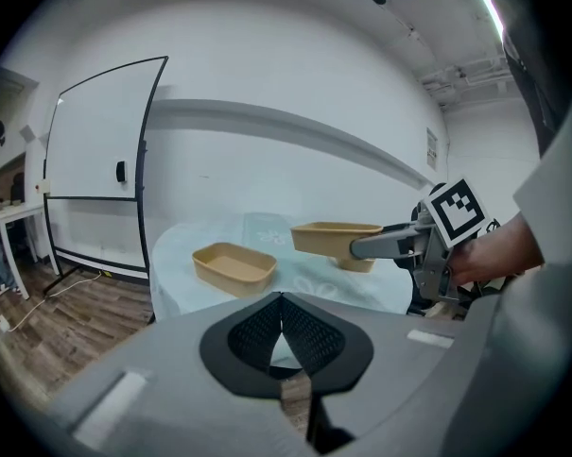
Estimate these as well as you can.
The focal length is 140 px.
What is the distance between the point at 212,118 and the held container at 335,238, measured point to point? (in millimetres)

1163

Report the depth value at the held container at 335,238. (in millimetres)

238

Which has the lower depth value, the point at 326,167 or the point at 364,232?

point at 364,232

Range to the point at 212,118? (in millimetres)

796

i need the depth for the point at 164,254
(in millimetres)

310

